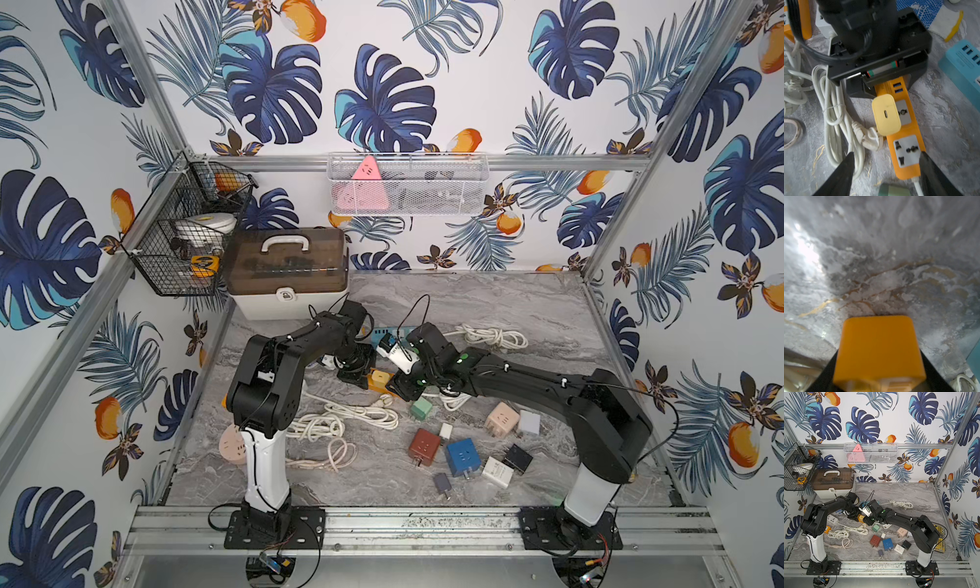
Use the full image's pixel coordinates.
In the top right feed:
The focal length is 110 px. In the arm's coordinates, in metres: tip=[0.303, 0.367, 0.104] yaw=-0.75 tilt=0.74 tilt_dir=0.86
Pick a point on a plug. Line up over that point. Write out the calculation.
Plug: at (886, 114)
Spot straight below the gripper: (890, 147)
Gap right in the picture: about -0.004 m
Gap up in the picture: about 0.038 m
Picture right, in the arm's axes = (cos(yaw), sin(yaw)) = (cos(-0.75), sin(-0.75)) = (0.732, -0.682)
Picture up, in the arm's axes = (-sin(yaw), cos(yaw)) = (0.682, 0.732)
Move = gap right * picture right + gap up * picture up = -0.004 * (0.732, -0.682) + 0.038 * (0.682, 0.732) = (0.023, 0.031) m
New position = tip + move = (0.303, 0.367) + (0.023, 0.031) = (0.326, 0.398) m
Distance to move = sqrt(0.023^2 + 0.031^2) = 0.039 m
Lined up before moving (within 0.02 m)? 0.039 >= 0.02, so no
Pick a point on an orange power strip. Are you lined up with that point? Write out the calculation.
Orange power strip: at (912, 130)
Spot straight below the gripper: (890, 147)
Gap right in the picture: about 0.031 m
Gap up in the picture: about 0.022 m
Picture right, in the arm's axes = (cos(yaw), sin(yaw)) = (cos(-0.75), sin(-0.75)) = (0.732, -0.682)
Picture up, in the arm's axes = (-sin(yaw), cos(yaw)) = (0.682, 0.732)
Move = gap right * picture right + gap up * picture up = 0.031 * (0.732, -0.682) + 0.022 * (0.682, 0.732) = (0.038, -0.005) m
New position = tip + move = (0.303, 0.367) + (0.038, -0.005) = (0.341, 0.362) m
Distance to move = sqrt(0.038^2 + (-0.005)^2) = 0.038 m
Lined up (within 0.02 m)? 0.038 >= 0.02, so no
